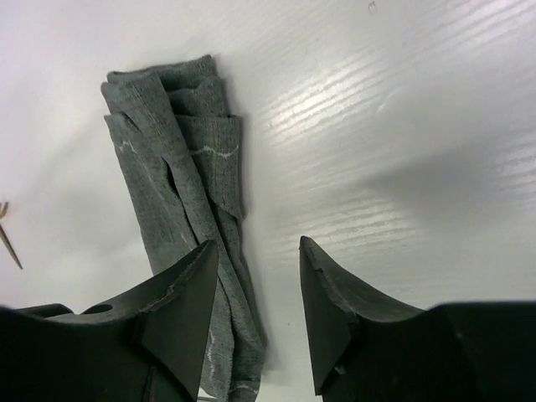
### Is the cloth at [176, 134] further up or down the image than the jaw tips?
Up

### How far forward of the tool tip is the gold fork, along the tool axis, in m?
0.17m

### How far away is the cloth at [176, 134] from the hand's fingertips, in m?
0.08m

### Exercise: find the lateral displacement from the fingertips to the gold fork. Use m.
Left: 0.32m

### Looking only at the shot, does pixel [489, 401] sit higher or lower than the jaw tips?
Lower

